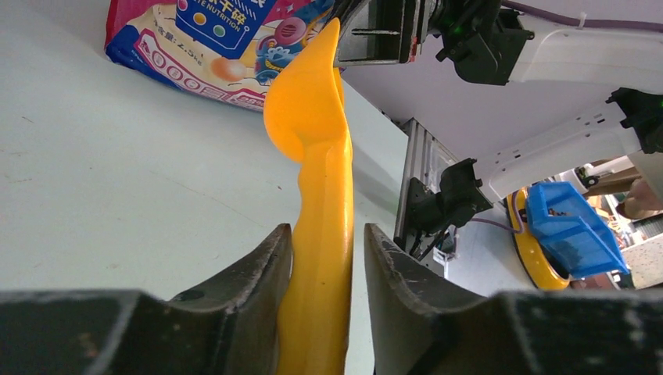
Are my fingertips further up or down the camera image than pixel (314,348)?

The fingertips are further up in the camera image.

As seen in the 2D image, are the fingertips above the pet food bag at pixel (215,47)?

No.

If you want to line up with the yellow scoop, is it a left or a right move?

The answer is left.

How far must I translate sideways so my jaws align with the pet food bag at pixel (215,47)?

Maybe 11.7 cm to the left.

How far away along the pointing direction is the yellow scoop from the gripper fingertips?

Around 5.0 cm to go.

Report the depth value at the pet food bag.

Estimated at 34.1 cm.

